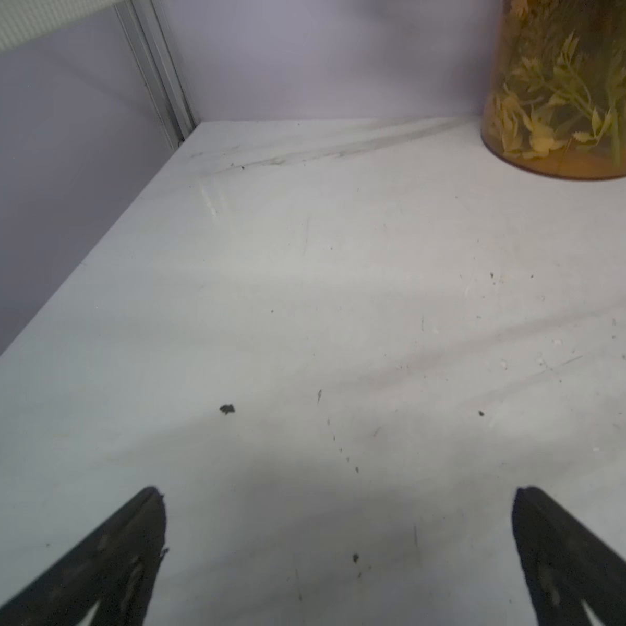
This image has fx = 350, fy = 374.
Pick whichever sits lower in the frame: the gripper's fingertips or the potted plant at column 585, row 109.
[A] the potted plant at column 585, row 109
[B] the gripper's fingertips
[B] the gripper's fingertips
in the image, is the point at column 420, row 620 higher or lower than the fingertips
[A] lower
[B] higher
[A] lower
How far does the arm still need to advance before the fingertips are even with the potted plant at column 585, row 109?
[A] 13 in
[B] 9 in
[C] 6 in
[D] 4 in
[B] 9 in
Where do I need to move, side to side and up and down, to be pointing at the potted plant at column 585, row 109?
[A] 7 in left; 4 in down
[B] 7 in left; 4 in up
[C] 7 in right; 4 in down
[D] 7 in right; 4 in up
[D] 7 in right; 4 in up
